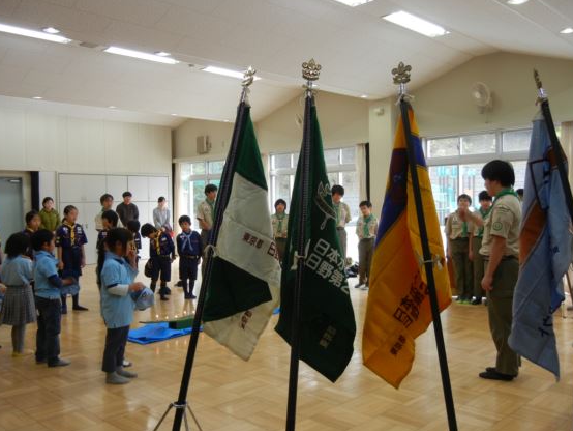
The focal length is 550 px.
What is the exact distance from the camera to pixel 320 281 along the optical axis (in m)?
2.01

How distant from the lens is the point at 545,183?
244 centimetres

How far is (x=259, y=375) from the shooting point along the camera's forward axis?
14.3 ft

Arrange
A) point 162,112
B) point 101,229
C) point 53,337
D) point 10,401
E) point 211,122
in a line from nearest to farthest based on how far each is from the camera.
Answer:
point 10,401 < point 53,337 < point 101,229 < point 162,112 < point 211,122

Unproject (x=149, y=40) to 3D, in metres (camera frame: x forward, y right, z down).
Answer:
(7.03, -1.74, -2.21)

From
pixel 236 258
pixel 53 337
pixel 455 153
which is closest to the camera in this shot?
pixel 236 258

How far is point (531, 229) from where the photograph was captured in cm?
249

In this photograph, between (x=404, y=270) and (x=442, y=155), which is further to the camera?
(x=442, y=155)

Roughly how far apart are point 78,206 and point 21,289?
9065mm

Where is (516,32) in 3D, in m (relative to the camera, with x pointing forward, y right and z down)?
(7.49, 3.11, -2.46)

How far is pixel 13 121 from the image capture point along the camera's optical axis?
40.4 feet

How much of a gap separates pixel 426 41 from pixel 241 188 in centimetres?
736

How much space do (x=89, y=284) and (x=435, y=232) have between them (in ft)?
28.9

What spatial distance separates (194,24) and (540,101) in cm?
537

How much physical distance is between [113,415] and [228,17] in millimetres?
4987

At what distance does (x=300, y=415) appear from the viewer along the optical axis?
3498 millimetres

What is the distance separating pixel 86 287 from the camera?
9416 mm

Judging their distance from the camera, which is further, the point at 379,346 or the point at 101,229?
the point at 101,229

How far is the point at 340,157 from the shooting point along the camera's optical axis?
1209cm

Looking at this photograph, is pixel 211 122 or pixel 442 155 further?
pixel 211 122

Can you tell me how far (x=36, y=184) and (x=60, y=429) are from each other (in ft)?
34.4

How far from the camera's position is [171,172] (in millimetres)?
15530

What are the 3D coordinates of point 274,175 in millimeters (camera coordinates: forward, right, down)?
(13527, -291, -973)
